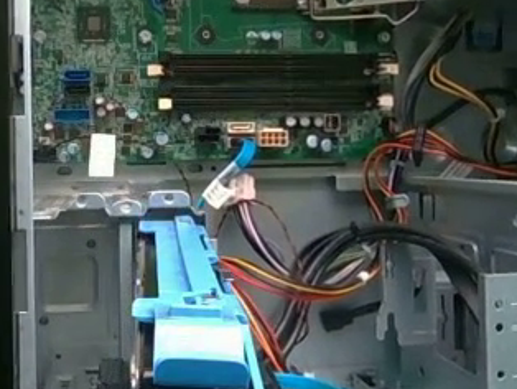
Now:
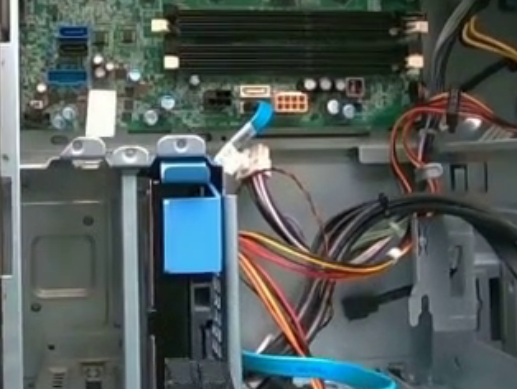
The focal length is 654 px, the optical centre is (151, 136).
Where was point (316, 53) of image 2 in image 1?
[297, 92]
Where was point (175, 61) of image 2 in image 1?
[169, 103]
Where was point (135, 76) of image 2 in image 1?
[133, 115]
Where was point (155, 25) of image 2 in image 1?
[151, 70]
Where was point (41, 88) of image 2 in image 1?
[48, 126]
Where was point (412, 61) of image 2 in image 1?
[383, 101]
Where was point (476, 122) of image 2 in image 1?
[441, 156]
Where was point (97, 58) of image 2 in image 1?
[99, 99]
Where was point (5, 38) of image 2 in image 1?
[21, 110]
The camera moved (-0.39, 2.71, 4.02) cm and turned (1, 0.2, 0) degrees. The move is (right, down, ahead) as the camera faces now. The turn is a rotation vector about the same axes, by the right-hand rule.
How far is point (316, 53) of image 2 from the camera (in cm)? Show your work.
Match in image 1: (297, 92)
Lens distortion: small
With the camera's turn undone = (297, 92) rotated by (-1, -0.2, 0) degrees = (294, 103)
Disparity in y = 103 - 53 = 50 px
Pixels from centre = 103 - 136 = -33 px
Depth = (focal length * move down - pixels from centre * move ahead) / disparity = (654 * 2.71 - (-33) * 4.02) / 50 = (1772.34 - (-132.66)) / 50 = 1905 / 50 = 38.1 cm
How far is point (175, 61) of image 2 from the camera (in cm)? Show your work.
Match in image 1: (169, 103)
Lens distortion: small
With the camera's turn undone = (169, 103) rotated by (-1, -0.2, 0) degrees = (167, 114)
Disparity in y = 114 - 61 = 53 px
Pixels from centre = 114 - 136 = -22 px
Depth = (focal length * move down - pixels from centre * move ahead) / disparity = (654 * 2.71 - (-22) * 4.02) / 53 = (1772.34 - (-88.44)) / 53 = 1860.78 / 53 = 35.1 cm
